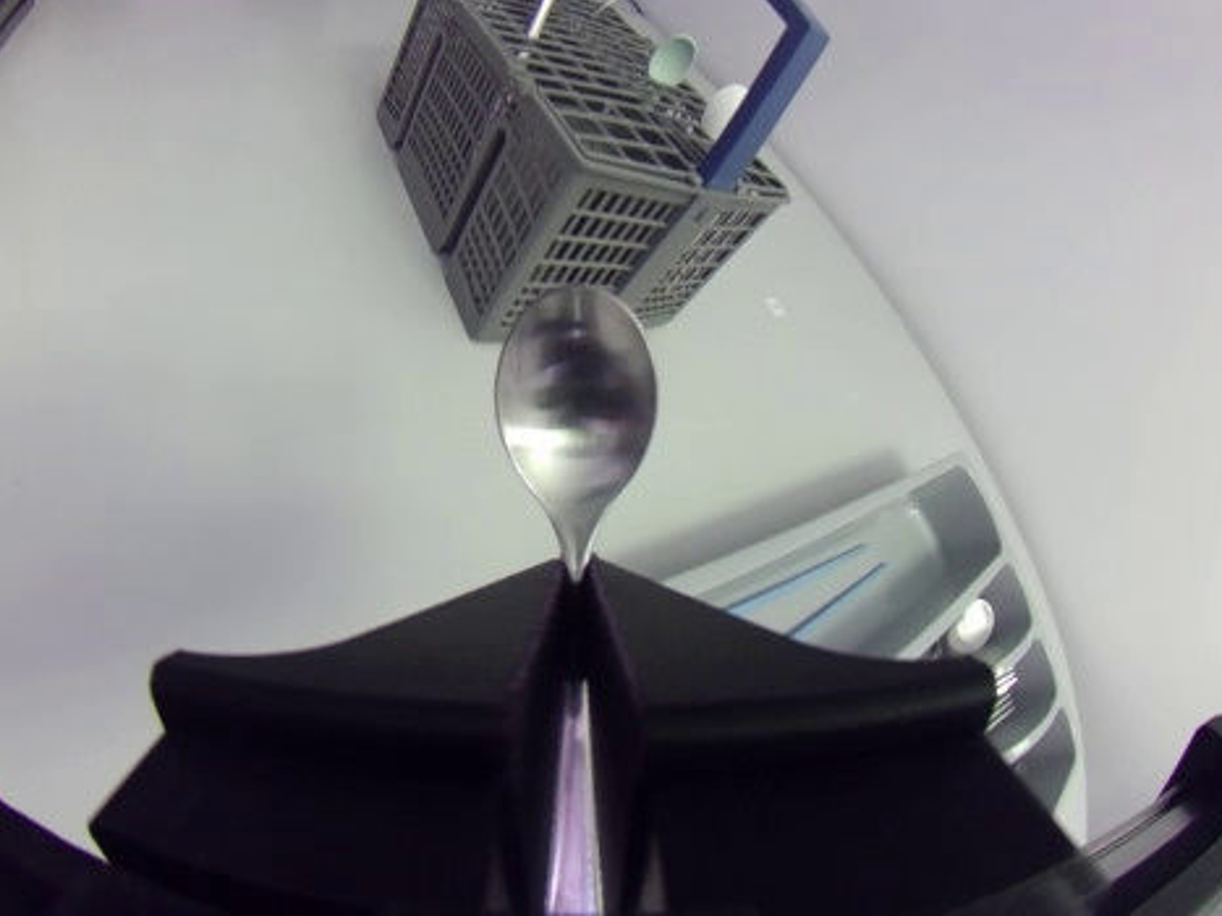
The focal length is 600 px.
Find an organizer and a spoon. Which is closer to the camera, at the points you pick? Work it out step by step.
Organizer: at (574, 187), depth ≈ 21.5 cm
Spoon: at (574, 367), depth ≈ 9.5 cm
Compare the depths: 9.5 < 21.5
Closer: spoon
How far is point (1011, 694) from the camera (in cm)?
33.1
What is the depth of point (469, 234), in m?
0.276
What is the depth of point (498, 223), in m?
0.257
